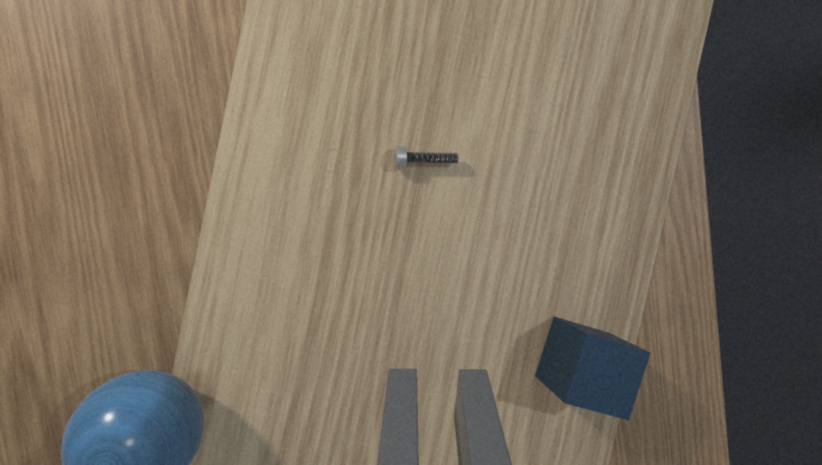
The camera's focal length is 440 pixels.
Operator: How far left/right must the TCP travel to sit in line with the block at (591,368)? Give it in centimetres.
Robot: right by 11.3cm
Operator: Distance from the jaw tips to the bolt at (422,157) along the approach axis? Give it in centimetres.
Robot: 20.1cm
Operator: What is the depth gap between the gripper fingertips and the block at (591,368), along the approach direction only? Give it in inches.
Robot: 4.4in
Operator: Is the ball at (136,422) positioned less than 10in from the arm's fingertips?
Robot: yes
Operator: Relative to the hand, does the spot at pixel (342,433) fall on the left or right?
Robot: left
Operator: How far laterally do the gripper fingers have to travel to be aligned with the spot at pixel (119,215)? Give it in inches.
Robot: left by 8.0in
